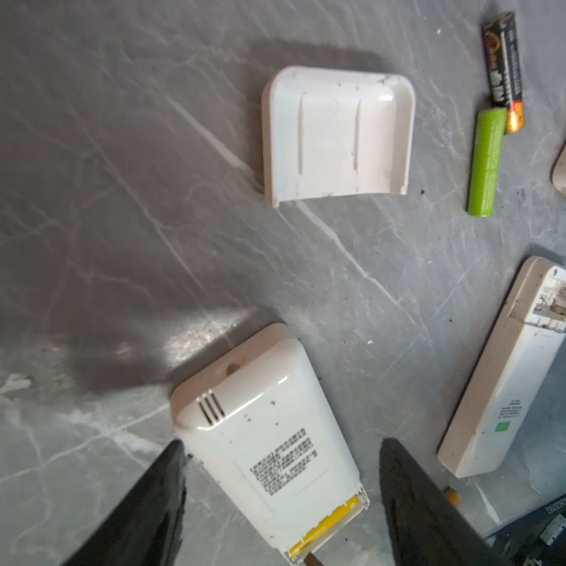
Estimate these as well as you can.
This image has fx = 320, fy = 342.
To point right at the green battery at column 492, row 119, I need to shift 9.0 centimeters right and 8.4 centimeters up.
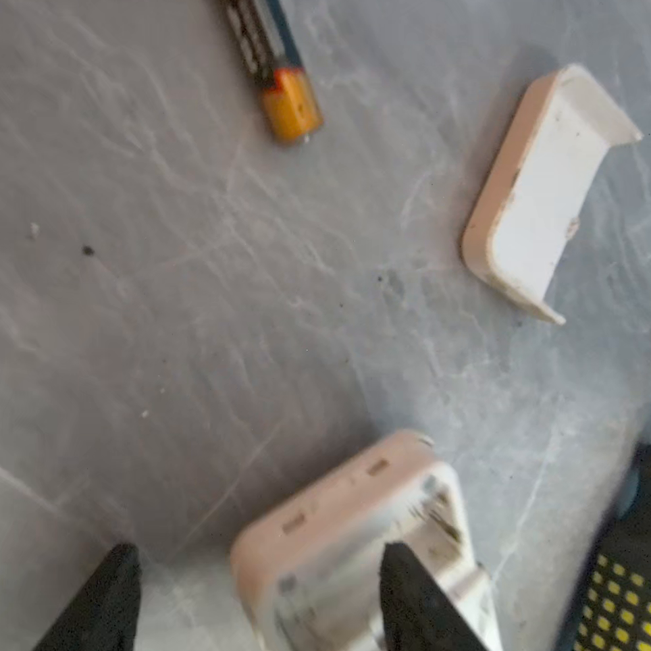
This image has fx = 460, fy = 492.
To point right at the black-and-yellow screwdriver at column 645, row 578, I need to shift 12.6 centimeters right and 5.1 centimeters down.
